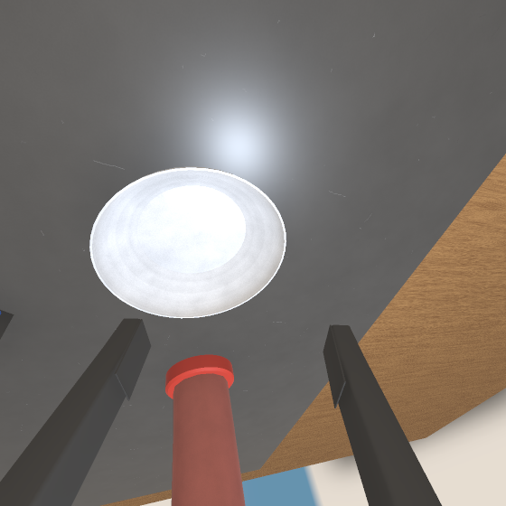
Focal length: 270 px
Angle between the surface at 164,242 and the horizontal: 0 degrees
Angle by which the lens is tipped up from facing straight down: 42 degrees
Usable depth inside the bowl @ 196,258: 3.0 cm
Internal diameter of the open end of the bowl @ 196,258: 13.4 cm
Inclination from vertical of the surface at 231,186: 44 degrees
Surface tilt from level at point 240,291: 58 degrees
